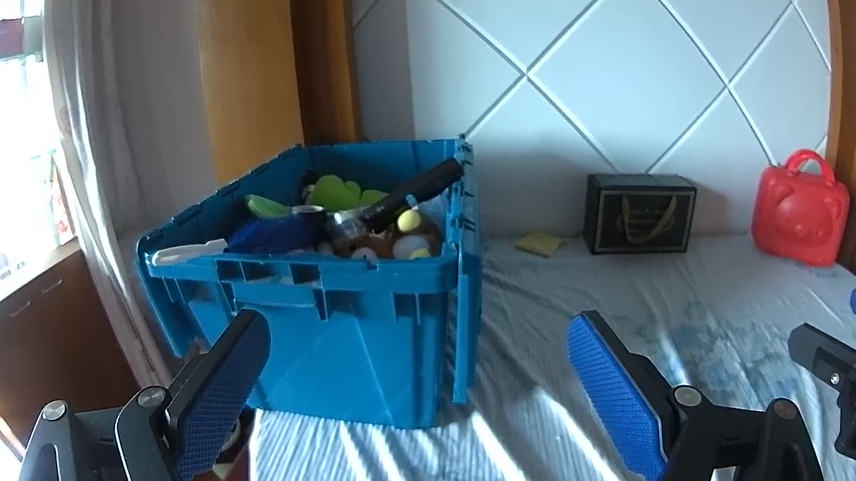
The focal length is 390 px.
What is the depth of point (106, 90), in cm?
106.6
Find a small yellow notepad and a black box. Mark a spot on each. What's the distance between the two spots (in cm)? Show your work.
Small yellow notepad: at (535, 243), depth ≈ 99.4 cm
Black box: at (631, 213), depth ≈ 86.0 cm
Difference across the image ≈ 22.6 cm
Depth difference = 99.4 - 86.0 = 13.4 cm
Distance = sqrt(difference across the image^2 + depth difference^2) = sqrt(22.6^2 + 13.4^2) = 26.3 cm
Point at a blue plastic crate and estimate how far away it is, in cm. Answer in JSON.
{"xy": [358, 331], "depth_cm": 40.6}
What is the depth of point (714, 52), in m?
0.790
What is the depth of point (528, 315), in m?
0.721
